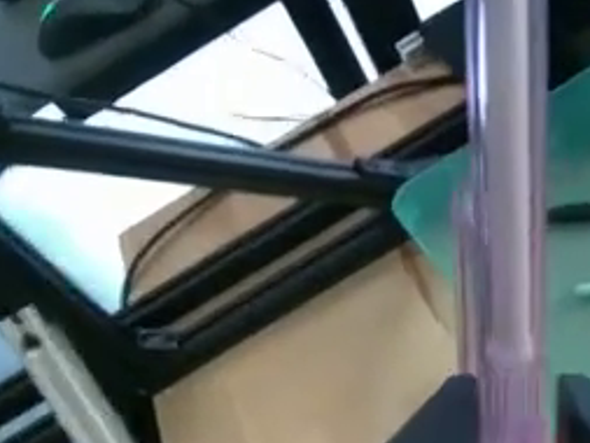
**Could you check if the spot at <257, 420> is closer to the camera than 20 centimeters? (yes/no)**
No.

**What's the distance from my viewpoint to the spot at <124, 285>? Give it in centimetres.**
60.9

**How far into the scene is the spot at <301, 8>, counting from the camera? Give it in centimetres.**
78.4

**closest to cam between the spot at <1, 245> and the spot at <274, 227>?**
spot at <1, 245>

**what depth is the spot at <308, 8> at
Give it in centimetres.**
78.6

